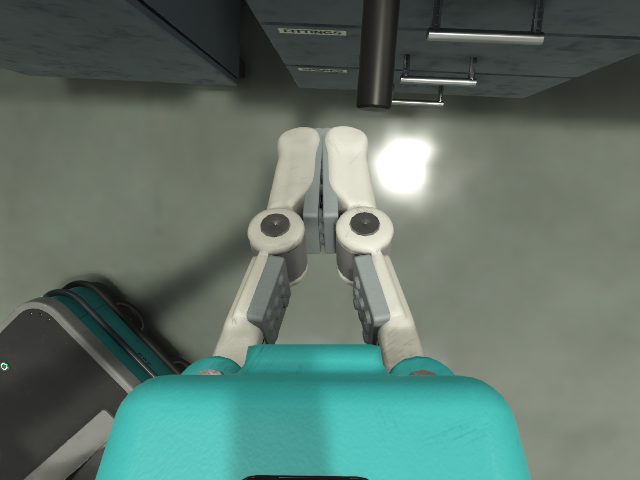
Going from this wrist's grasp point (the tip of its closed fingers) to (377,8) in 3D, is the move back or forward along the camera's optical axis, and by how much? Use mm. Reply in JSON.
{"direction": "forward", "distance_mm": 128}

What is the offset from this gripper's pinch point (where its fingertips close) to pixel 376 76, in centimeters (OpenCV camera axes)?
(3.3, -7.8, 13.4)

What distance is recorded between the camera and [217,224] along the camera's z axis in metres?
1.178

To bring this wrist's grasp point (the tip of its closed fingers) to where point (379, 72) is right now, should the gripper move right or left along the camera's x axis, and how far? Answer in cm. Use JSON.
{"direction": "right", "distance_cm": 3.4}

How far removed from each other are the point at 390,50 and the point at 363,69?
0.061 feet

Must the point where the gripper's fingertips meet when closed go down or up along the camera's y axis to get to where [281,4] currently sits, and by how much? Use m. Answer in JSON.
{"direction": "up", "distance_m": 0.244}

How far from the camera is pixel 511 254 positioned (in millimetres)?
1140

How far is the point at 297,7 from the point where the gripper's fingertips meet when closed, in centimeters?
43.9

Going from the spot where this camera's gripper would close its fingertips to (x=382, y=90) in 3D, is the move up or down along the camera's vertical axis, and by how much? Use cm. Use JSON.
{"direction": "up", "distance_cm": 7.0}

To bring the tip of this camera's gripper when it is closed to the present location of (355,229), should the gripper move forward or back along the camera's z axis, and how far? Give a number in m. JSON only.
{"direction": "back", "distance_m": 0.026}

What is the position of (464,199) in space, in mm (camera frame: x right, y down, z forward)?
(380, -107, 1123)

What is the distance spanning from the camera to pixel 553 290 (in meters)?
1.149

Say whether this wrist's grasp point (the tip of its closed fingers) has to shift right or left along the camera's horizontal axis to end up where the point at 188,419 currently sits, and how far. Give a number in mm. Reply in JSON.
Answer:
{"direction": "left", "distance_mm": 18}

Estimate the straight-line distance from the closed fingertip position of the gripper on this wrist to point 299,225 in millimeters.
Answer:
28

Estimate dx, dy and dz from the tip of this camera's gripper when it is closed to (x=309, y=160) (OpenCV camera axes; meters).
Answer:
(-0.004, -0.002, -0.009)

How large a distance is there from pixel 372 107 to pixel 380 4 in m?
0.057

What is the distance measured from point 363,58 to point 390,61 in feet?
0.053

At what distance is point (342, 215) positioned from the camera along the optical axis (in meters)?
0.097

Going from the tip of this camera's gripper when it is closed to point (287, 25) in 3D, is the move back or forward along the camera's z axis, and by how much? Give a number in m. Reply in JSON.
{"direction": "forward", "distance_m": 0.430}

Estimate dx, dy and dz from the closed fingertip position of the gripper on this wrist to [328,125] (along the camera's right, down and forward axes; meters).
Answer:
(0.021, -0.280, 0.995)
